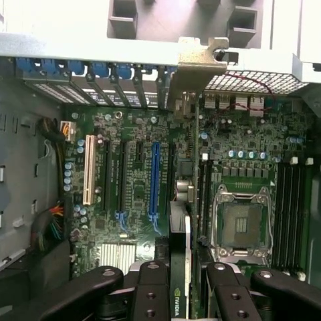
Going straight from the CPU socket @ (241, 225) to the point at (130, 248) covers 146 mm.
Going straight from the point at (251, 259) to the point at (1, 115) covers 316 mm.
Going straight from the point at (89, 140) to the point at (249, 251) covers 247 mm.
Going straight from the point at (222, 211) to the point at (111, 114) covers 189 mm.
